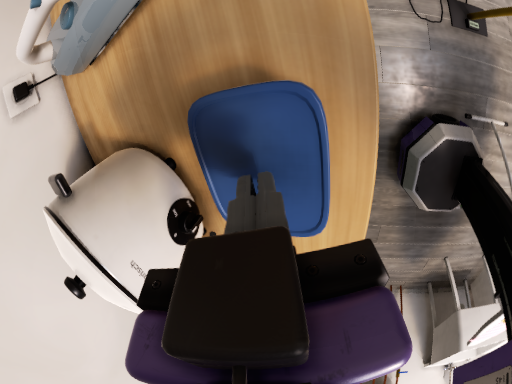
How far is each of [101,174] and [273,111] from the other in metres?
0.244

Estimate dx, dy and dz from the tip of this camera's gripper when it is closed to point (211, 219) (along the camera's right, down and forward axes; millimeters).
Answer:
(-80, 51, 193)

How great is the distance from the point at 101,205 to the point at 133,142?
0.156 meters

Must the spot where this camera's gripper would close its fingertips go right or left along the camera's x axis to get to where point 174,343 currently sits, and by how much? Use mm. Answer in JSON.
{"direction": "left", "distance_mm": 18}

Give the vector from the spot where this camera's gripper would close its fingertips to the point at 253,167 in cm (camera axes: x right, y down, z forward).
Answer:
(-0.4, -1.9, 2.3)

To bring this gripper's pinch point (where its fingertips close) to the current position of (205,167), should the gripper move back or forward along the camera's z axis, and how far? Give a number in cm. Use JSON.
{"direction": "forward", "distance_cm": 4.2}

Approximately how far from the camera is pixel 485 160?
2.212 ft

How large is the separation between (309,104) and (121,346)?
80.3cm

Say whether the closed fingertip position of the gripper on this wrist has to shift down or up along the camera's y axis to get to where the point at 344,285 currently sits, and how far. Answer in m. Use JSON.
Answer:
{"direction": "down", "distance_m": 0.032}

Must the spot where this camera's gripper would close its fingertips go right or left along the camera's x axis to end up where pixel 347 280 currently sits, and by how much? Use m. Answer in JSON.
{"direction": "right", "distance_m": 0.028}

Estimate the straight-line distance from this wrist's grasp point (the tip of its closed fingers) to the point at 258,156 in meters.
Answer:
0.031

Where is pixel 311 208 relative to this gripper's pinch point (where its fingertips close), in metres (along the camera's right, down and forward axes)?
(0.050, 0.018, 0.027)

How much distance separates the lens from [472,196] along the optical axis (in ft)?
1.733

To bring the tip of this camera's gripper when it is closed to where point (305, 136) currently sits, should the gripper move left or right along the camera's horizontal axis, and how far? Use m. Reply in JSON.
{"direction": "right", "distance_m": 0.036}

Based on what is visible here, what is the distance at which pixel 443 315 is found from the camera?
1141 mm

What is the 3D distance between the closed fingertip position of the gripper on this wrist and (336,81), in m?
0.124

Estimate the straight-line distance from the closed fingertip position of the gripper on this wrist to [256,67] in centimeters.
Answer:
12.4

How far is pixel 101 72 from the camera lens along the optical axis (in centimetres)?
23.9

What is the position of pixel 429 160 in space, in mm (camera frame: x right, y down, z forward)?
(781, -142, 681)

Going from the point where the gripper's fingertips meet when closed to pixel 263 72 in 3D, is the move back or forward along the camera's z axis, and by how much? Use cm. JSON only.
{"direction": "forward", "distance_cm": 2.1}
